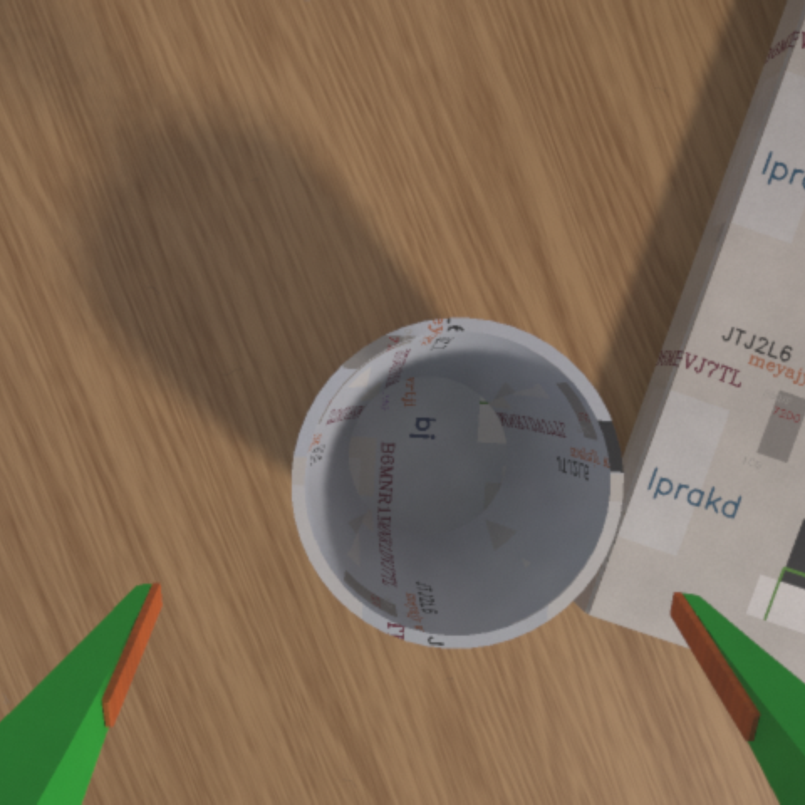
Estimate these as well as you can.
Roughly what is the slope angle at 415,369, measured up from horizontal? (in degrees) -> Roughly 72°.
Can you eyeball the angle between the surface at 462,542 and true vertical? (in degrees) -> Roughly 18°.
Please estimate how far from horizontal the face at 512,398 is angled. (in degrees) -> Roughly 74°.
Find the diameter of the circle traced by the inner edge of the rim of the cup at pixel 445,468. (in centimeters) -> Roughly 7cm.
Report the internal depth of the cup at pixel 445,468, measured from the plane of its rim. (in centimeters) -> Roughly 6cm.
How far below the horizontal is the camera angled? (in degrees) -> Roughly 84°.
